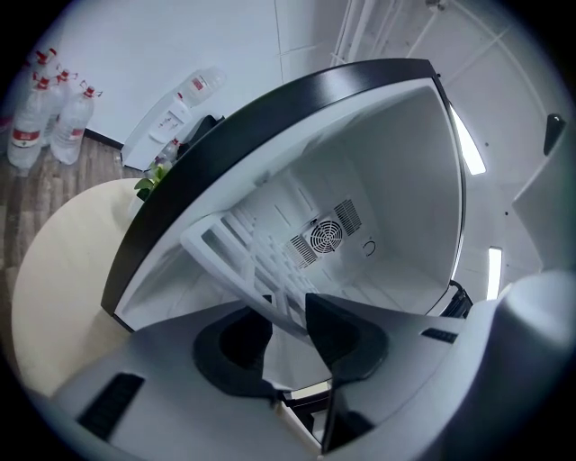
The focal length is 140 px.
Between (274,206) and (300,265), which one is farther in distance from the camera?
(300,265)

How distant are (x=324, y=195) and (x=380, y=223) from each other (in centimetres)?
17.9

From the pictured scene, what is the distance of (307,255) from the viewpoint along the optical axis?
13.00 inches

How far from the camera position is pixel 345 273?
36.9cm

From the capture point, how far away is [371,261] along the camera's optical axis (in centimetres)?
36.7

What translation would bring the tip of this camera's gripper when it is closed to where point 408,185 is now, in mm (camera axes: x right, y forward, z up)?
(188, 64, 126)

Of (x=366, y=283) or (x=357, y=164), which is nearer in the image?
(x=357, y=164)

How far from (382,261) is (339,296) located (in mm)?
163

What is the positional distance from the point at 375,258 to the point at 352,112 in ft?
1.348

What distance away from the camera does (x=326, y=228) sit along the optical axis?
1.023 ft

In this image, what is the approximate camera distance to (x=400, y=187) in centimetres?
19.4

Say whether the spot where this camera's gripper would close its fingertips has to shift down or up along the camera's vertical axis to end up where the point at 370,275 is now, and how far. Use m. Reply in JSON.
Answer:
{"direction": "down", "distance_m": 0.075}

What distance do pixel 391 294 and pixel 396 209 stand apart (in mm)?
203

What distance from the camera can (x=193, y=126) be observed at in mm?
1314

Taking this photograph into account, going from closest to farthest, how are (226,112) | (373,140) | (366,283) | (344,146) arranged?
(373,140) → (344,146) → (366,283) → (226,112)

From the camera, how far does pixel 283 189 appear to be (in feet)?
0.887

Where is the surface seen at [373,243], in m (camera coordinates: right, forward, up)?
(0.242, 0.351, -0.039)

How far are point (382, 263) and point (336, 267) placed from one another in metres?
0.143

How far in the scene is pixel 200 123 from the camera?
133.0 cm

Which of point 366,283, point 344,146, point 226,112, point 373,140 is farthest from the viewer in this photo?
point 226,112

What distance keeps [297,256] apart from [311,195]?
147mm

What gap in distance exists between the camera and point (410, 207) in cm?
19.5

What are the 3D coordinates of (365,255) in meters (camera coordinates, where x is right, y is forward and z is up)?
(0.225, 0.360, -0.073)

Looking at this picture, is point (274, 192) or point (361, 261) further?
point (361, 261)

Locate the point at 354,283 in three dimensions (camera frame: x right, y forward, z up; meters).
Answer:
(0.191, 0.358, -0.155)

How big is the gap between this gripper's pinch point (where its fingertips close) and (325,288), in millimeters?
310

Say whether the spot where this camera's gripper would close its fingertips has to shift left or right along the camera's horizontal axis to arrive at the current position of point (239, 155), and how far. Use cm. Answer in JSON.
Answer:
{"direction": "left", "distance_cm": 3.0}
